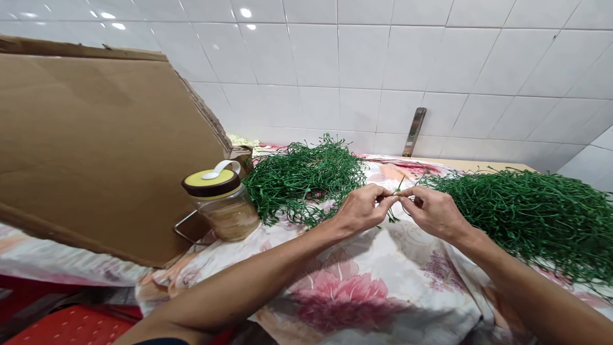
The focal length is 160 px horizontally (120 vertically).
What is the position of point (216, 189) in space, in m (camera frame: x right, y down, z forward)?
(-0.126, 0.033, 0.303)

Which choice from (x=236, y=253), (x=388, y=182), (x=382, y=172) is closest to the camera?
(x=236, y=253)

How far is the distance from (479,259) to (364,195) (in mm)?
196

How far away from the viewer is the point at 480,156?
52.0 centimetres

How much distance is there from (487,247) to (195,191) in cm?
42.7

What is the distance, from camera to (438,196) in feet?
0.692

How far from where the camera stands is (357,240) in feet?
1.044

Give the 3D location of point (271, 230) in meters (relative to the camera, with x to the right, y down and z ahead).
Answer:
(-0.066, 0.164, 0.394)

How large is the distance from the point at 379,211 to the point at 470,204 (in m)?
0.254

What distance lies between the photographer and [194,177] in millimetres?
307

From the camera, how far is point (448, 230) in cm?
19.0

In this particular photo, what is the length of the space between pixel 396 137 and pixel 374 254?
1.833 feet

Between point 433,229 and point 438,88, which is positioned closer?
point 433,229

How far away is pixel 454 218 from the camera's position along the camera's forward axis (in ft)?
0.623

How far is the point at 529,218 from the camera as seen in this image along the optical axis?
201 millimetres

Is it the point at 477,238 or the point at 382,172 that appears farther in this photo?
the point at 382,172

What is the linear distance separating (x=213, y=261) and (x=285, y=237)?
120 mm

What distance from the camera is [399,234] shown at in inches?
12.10

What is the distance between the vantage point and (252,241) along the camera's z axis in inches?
14.59

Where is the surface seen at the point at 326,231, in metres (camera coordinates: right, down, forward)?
(0.032, 0.121, 0.262)

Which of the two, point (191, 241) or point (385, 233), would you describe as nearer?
point (385, 233)

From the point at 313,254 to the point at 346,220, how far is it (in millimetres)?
78

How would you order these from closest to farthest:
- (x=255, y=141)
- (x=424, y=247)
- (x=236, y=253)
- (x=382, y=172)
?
(x=424, y=247)
(x=236, y=253)
(x=382, y=172)
(x=255, y=141)
